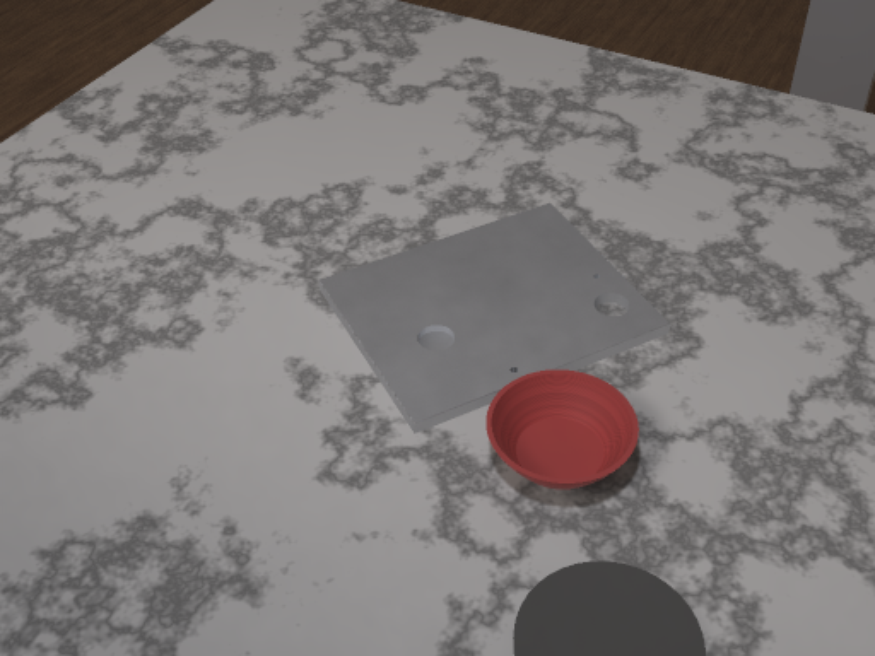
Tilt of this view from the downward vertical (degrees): 47
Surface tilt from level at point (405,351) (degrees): 0
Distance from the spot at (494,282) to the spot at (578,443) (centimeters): 13.8
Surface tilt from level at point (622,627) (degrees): 0
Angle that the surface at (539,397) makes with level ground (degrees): 57
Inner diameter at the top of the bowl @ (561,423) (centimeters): 7.6
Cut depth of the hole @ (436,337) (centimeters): 0.5
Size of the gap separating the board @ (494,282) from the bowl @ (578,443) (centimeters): 1.8
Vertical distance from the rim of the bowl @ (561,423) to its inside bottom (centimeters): 2.2
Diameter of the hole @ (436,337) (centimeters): 2.3
